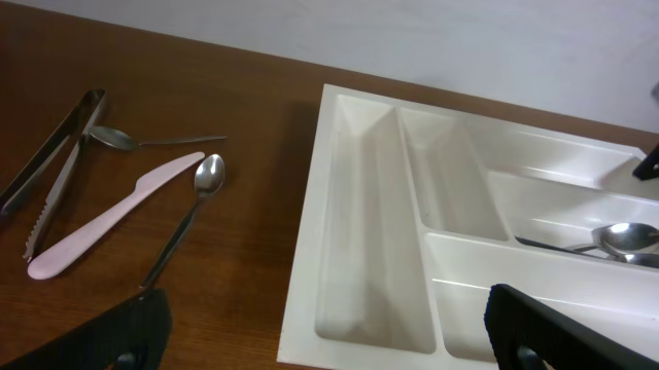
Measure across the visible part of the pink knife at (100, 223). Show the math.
Real size ≈ 16.1 cm
Edges: (32, 277), (193, 153)
Apparent size = √((193 − 32)² + (277 − 153)²) = 203 px
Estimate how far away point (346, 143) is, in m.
0.41
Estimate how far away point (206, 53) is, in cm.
53.3
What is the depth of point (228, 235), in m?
0.28
